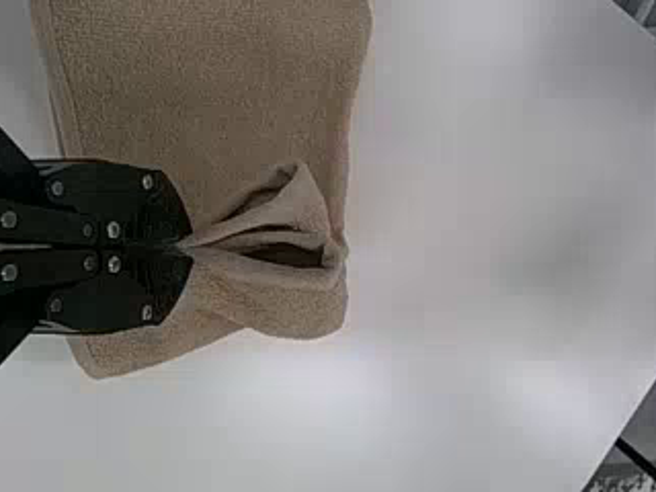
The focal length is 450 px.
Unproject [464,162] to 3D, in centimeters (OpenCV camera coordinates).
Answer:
(11.3, -6.9, 36.5)

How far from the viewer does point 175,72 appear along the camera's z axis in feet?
0.85

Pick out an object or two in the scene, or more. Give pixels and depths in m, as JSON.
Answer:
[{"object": "towel", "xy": [208, 101], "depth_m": 0.275}]

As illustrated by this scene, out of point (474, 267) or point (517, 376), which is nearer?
point (474, 267)

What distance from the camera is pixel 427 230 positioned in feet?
1.24

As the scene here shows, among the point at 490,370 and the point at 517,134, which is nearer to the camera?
the point at 517,134

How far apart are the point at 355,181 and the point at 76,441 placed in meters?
0.29

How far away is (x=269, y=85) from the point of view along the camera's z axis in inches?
11.17

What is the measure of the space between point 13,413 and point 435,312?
0.34 meters

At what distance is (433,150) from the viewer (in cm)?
34.9

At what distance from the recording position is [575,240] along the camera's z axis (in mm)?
455

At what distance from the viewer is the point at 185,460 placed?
0.38 meters

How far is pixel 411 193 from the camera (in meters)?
0.36

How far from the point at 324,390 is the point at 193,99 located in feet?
0.89

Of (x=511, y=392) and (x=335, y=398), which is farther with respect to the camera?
(x=511, y=392)

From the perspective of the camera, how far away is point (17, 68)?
0.770 feet

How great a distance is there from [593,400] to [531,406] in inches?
4.91

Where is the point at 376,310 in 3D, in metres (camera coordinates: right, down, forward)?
(0.043, 0.057, 0.393)
